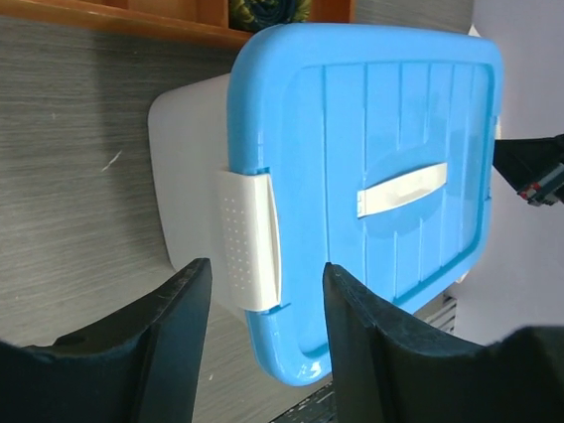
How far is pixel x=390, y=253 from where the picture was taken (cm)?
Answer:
Depth: 32.4 cm.
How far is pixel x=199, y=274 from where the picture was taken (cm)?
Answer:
Depth: 12.3 cm.
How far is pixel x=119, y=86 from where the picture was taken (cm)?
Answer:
Depth: 32.8 cm.
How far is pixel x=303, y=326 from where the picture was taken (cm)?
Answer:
Depth: 26.0 cm.
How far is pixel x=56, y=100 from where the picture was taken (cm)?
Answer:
Depth: 29.8 cm.
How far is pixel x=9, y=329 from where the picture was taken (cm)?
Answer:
Depth: 29.9 cm.
